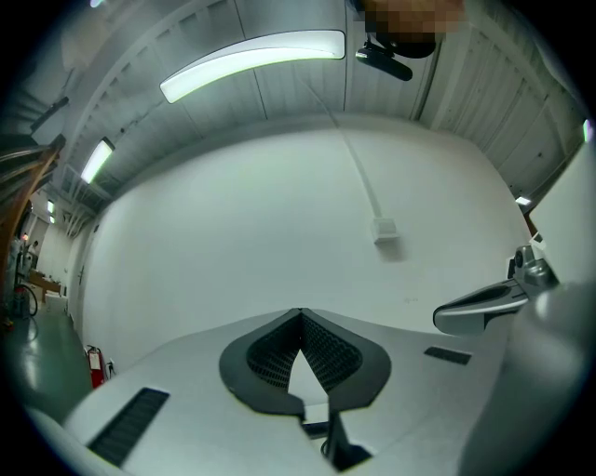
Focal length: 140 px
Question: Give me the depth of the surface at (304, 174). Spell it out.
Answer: Twenty-seven inches.

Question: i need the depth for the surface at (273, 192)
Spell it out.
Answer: Twenty-six inches.

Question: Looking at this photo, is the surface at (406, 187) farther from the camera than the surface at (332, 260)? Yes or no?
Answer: Yes.

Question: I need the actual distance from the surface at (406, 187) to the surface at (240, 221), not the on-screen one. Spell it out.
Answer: Thirty-two inches.

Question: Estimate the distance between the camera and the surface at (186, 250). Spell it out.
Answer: Twenty-three inches.

